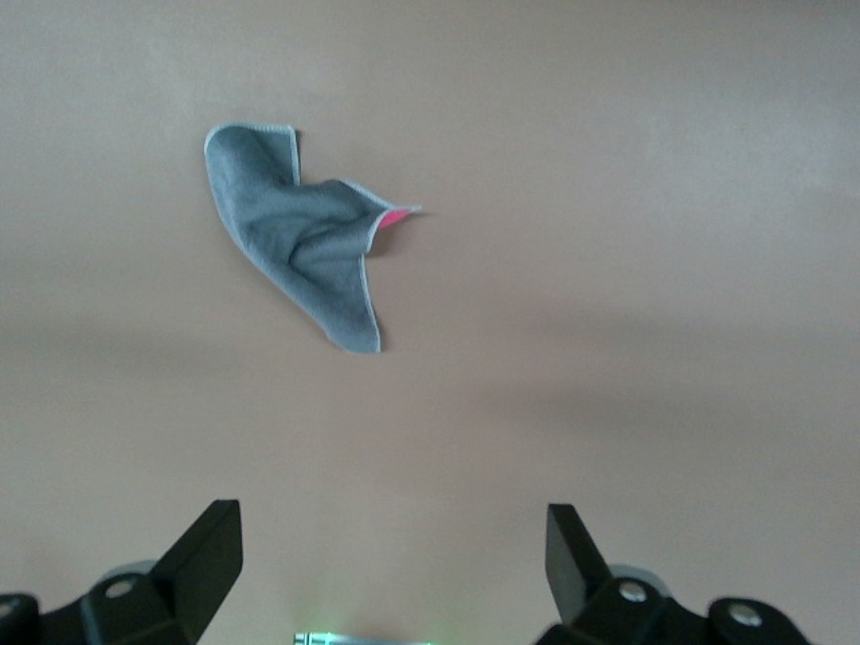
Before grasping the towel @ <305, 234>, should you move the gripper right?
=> no
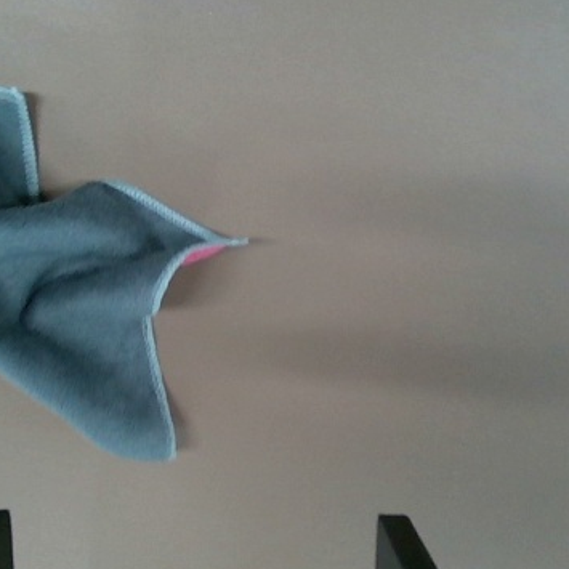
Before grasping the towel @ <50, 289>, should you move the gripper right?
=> no
